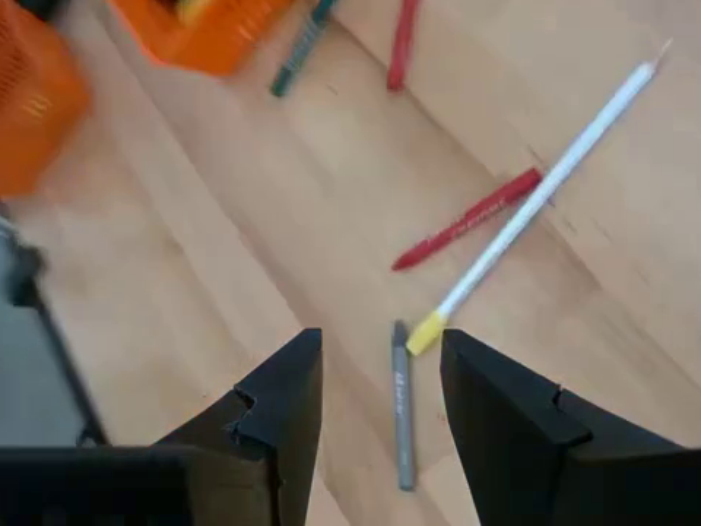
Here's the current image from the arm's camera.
(1) Seen from the camera, to align the gripper with the red stick located at x=468, y=219, should I move the red stick located at x=468, y=219 left or right?
Solution: Left.
(2) If the left and right halves of the photo were swapped, would the red stick located at x=468, y=219 end up in the right half?
Solution: No.
